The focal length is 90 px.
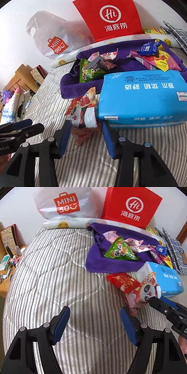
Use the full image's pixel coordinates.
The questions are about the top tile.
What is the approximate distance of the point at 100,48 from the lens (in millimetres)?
315

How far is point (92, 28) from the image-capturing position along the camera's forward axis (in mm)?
310

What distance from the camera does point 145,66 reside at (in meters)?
0.171

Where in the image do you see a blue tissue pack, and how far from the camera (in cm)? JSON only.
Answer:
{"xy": [145, 99], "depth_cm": 9.9}

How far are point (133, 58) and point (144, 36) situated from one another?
0.155 meters

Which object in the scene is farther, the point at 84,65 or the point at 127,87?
the point at 84,65

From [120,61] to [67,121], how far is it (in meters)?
0.238

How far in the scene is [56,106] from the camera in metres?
0.246

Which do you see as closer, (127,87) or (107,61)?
(127,87)

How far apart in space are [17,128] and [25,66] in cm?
87.0

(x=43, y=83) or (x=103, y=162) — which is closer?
(x=103, y=162)

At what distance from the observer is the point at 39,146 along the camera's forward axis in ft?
0.201

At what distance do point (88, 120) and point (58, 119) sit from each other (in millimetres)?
135

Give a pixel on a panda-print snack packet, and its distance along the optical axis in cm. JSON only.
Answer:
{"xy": [82, 113], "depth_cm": 12.1}

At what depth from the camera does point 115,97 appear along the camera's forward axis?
118mm

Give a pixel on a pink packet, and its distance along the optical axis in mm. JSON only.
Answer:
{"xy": [83, 136], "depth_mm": 143}

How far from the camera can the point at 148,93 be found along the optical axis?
0.101 meters

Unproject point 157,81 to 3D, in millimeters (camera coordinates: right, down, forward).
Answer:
(94, -19, 105)

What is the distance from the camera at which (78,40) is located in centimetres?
35.0

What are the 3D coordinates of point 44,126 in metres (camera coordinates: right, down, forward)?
(-0.141, 0.092, 0.214)
